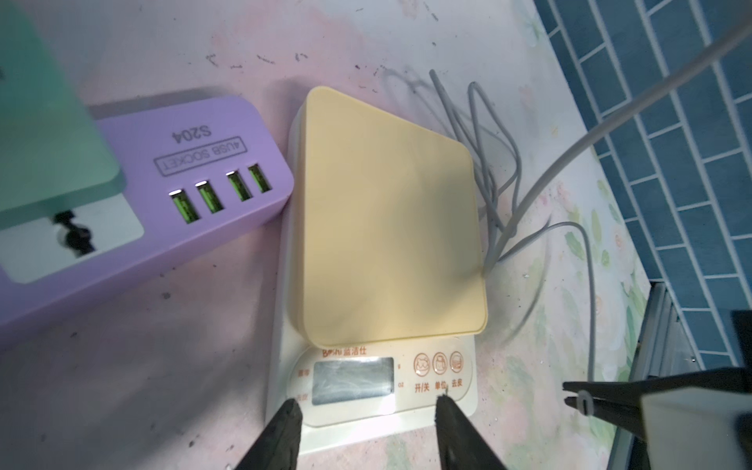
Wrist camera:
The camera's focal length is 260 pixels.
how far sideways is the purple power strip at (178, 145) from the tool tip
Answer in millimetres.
Left: 76 millimetres.
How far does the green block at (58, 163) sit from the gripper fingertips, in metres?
Roughly 0.119 metres.
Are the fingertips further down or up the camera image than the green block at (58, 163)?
Down.
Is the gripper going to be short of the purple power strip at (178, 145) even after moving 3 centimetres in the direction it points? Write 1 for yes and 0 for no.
1
